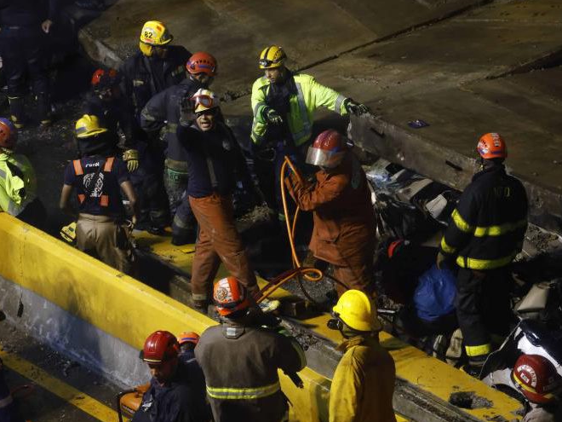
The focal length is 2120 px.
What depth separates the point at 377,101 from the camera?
69.1 ft

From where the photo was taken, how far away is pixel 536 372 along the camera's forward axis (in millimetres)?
12467

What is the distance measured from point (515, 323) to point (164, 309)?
114 inches

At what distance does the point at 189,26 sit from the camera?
1034 inches

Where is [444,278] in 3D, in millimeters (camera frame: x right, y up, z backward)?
(1328, -545, -17186)

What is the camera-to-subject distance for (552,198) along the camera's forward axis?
1725 centimetres

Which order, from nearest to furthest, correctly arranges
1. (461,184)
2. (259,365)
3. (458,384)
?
1. (259,365)
2. (458,384)
3. (461,184)

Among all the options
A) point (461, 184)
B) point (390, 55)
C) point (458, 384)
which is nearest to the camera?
point (458, 384)

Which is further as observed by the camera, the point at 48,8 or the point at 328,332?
the point at 48,8

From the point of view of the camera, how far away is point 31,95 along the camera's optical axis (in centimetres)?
2704

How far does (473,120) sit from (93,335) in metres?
4.44

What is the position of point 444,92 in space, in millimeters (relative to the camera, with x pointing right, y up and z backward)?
(1644, 1193, -21389)

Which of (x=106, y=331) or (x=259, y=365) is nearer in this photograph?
(x=259, y=365)

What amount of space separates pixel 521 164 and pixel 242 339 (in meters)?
5.85

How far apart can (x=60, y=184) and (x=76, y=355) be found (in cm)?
537

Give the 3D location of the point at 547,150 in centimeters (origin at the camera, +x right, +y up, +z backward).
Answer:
(236, 54, -1881)

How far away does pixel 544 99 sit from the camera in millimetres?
20778

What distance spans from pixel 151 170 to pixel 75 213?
6.66ft

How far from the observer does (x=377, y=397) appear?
1266 centimetres

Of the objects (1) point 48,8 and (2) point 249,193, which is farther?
(1) point 48,8

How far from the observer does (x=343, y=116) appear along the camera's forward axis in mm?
21031

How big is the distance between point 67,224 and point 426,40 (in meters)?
5.28

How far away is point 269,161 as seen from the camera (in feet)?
67.5
